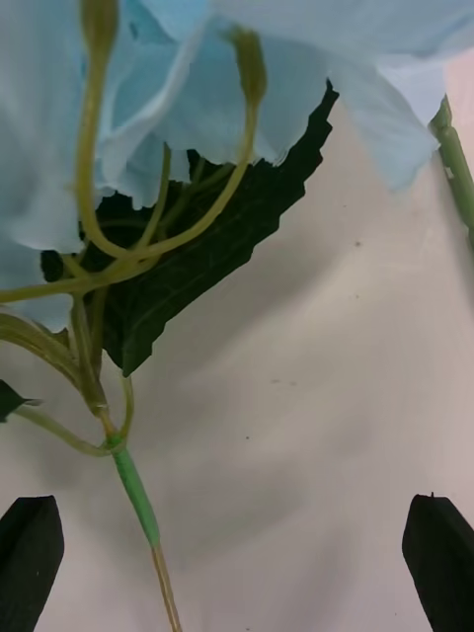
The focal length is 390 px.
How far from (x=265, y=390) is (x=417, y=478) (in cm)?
6.4

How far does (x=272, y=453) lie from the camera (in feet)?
0.407

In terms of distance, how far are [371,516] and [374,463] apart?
0.064ft

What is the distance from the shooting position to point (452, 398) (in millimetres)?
131

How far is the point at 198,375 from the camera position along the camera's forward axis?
118mm

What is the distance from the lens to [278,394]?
0.400 ft

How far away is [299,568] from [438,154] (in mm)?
143

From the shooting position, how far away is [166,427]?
11.8cm

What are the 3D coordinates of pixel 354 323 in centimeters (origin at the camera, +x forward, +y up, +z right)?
(12.3, -0.2, 3.8)

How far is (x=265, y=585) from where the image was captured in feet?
0.425

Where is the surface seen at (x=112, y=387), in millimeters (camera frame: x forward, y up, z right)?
(115, -21, -36)

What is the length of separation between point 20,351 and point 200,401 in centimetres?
5.4

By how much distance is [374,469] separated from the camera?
130mm

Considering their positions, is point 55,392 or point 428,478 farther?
point 428,478

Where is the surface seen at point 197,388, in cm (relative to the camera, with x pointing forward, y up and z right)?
(11.8, -2.2, -1.2)

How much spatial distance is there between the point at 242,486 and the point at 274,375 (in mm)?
38

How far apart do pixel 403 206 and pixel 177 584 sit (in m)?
0.141

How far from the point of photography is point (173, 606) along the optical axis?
126mm

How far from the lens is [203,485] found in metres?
0.122
